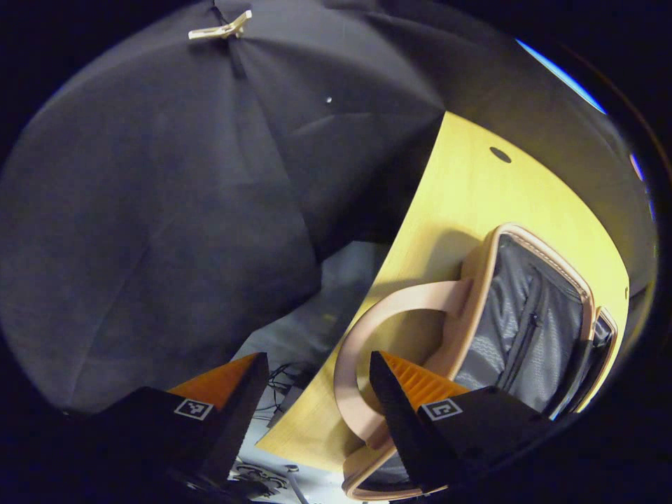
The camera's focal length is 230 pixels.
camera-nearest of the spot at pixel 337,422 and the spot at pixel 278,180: The spot at pixel 337,422.
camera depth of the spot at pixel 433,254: 8.2 in.
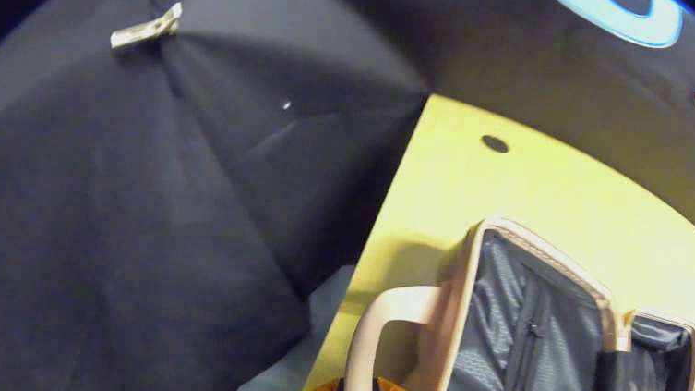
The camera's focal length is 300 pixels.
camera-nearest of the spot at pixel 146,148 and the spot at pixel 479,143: The spot at pixel 146,148.
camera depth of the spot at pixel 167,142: 13.6 in.
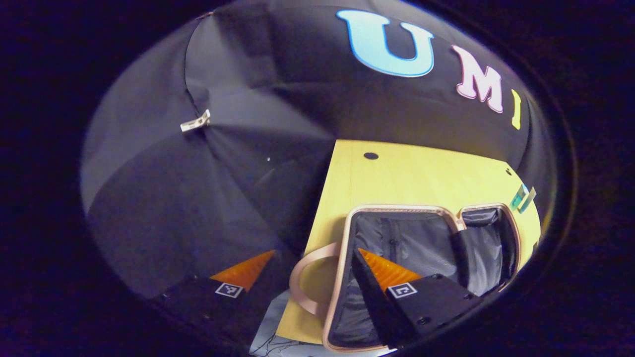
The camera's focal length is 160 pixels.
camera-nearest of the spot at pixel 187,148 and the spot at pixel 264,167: The spot at pixel 187,148.
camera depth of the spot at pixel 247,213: 17.4 in.
